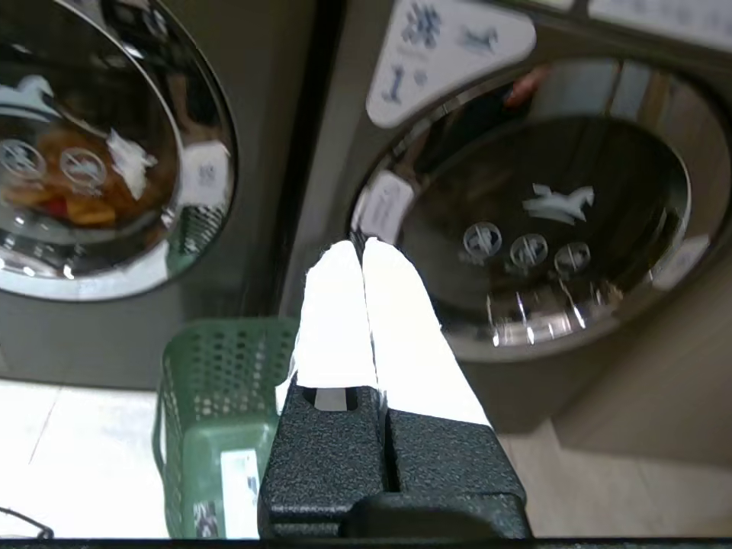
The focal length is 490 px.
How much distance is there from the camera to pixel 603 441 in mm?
1218

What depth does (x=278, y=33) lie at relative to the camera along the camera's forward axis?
21.54 inches

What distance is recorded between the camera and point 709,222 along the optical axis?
0.76 meters

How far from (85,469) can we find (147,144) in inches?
24.90

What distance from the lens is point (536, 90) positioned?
58.8cm

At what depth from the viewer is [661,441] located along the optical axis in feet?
4.05

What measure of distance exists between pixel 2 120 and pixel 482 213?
0.62m

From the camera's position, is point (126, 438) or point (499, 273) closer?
point (499, 273)

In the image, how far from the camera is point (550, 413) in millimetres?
1148

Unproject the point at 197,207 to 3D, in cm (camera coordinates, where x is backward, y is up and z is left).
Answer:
(-69.1, 9.3, 23.6)

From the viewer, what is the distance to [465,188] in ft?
2.25

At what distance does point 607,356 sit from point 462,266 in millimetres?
408

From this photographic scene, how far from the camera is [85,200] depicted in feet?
2.20

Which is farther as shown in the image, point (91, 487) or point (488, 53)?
point (91, 487)

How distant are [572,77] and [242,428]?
2.771 ft

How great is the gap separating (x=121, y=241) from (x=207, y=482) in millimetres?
486

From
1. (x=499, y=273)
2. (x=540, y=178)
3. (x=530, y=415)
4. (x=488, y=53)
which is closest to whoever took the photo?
(x=488, y=53)

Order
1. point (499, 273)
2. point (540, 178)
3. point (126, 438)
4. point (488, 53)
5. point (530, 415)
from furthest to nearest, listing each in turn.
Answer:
point (530, 415), point (126, 438), point (499, 273), point (540, 178), point (488, 53)

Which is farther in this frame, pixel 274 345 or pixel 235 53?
pixel 274 345

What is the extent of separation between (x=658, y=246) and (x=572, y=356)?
276 millimetres

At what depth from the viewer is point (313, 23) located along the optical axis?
1.858ft

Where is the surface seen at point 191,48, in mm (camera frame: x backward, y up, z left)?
(-544, 249, 193)

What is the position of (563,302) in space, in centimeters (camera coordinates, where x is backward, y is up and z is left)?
(-86.4, -4.6, -32.1)
